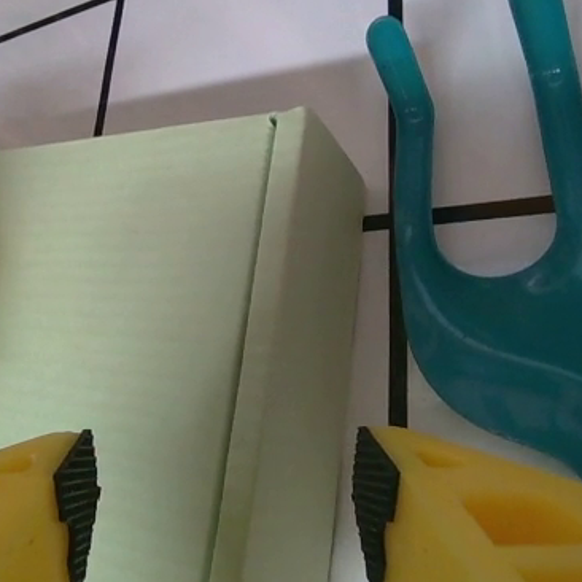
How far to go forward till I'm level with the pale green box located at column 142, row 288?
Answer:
38 millimetres
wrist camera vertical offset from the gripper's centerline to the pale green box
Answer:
Up by 7 millimetres
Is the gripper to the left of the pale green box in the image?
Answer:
No
